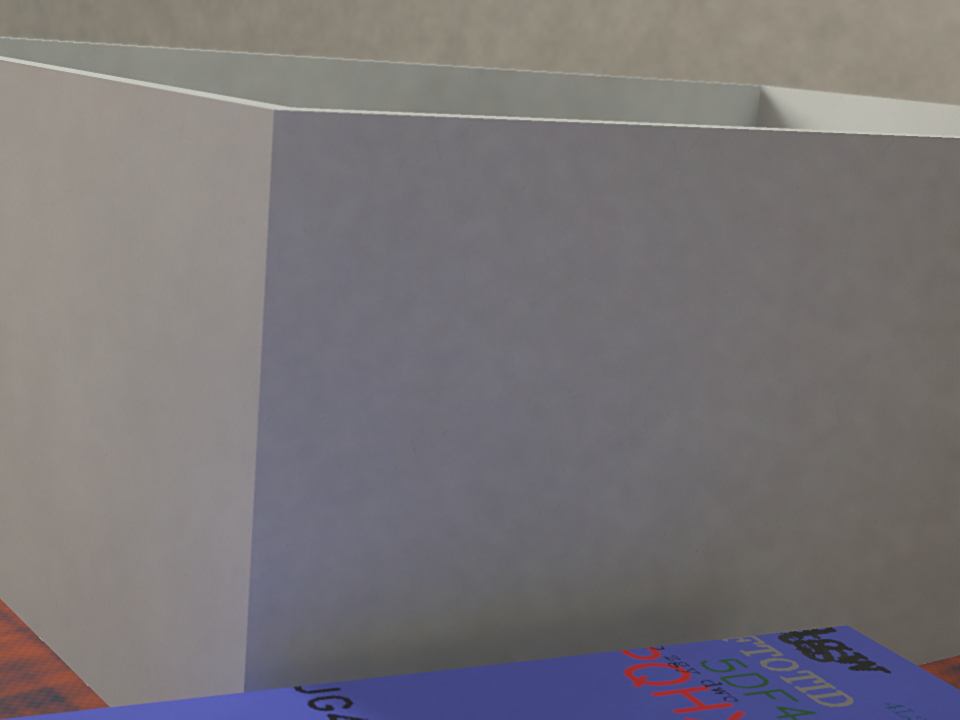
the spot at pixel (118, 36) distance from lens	441.4 cm
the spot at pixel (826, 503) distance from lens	33.6 cm
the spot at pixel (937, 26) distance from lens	308.5 cm
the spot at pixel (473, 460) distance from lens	28.0 cm
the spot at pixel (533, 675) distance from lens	26.6 cm
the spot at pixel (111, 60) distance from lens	53.1 cm
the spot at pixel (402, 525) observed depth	27.4 cm
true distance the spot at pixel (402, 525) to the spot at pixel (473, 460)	1.7 cm
